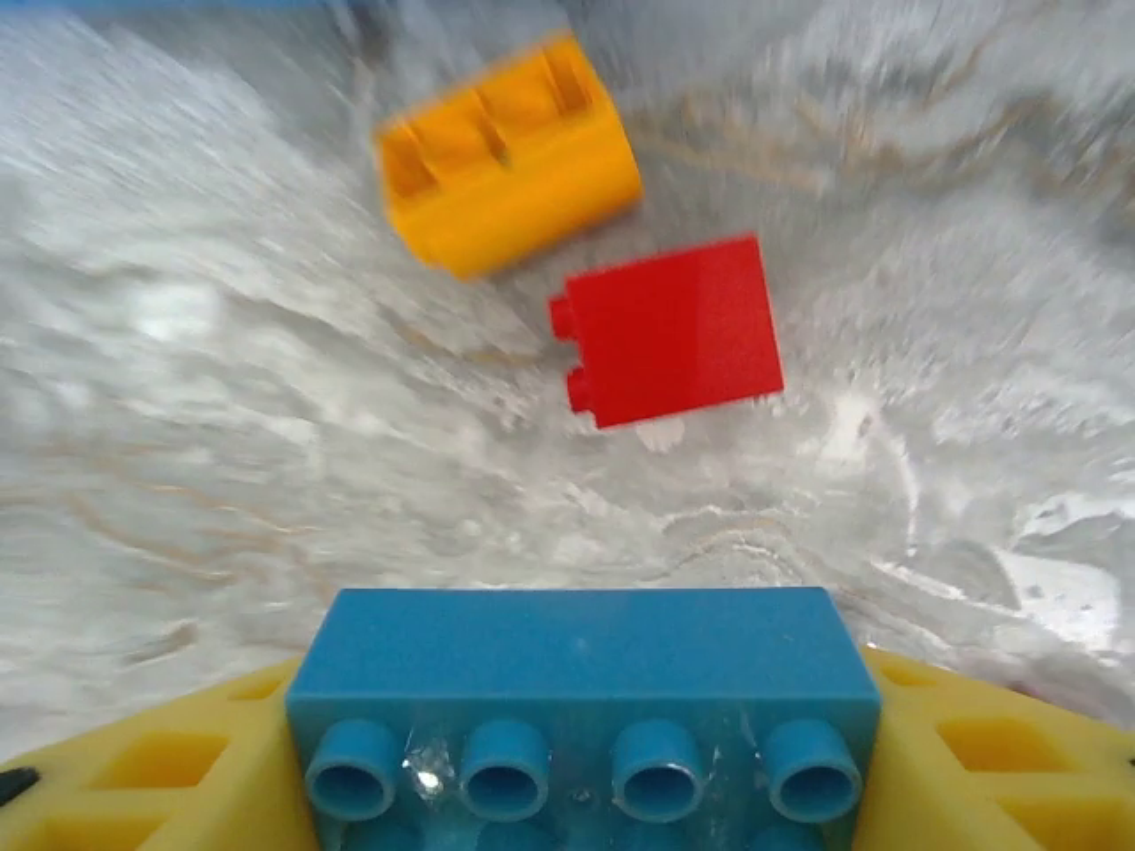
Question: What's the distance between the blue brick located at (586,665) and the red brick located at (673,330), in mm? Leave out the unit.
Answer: 79

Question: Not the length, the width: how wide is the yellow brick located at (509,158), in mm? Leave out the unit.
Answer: 47

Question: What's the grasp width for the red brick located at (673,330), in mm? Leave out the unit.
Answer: 38

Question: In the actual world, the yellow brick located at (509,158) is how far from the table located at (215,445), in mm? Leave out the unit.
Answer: 110

